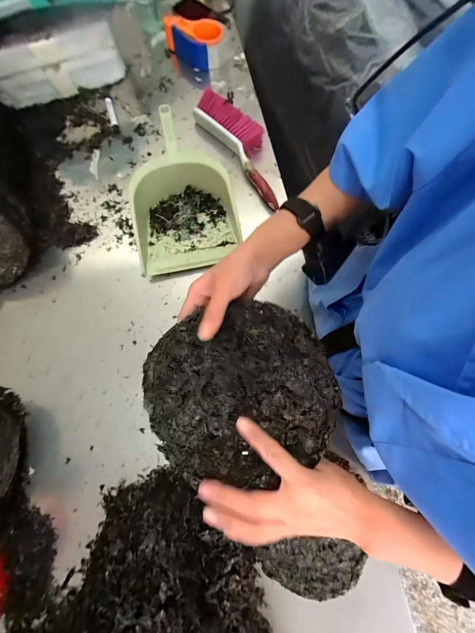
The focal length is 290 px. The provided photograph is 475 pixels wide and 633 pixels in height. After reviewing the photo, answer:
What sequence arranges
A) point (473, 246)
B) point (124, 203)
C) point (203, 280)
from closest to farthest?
point (473, 246) → point (203, 280) → point (124, 203)

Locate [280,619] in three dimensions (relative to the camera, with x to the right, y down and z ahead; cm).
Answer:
(7.3, 51.4, 48.7)

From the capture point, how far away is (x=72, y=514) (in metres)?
0.532

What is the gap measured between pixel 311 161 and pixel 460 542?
2.829 feet

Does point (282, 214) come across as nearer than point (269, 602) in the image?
Yes

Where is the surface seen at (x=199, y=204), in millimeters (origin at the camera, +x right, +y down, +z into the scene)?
(-86, -253, 648)

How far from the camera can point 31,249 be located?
0.626 meters

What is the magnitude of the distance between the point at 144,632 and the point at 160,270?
0.611 metres

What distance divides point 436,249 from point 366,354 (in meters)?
0.110

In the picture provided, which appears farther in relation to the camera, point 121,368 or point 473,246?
point 121,368

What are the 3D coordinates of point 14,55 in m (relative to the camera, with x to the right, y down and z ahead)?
(-0.503, -0.588, 0.648)

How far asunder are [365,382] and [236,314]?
0.146 m

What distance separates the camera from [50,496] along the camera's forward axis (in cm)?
53.8

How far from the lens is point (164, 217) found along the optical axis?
0.643 meters

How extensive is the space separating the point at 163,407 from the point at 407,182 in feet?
1.016

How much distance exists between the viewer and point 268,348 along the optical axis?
0.303m

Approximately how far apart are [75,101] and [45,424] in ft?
2.637

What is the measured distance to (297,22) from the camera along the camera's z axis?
718 millimetres

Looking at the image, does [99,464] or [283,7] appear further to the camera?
[283,7]

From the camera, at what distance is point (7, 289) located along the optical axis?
62.9 centimetres

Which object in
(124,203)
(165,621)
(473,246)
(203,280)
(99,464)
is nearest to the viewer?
(473,246)

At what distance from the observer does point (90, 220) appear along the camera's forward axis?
0.663m

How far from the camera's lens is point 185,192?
64.6cm
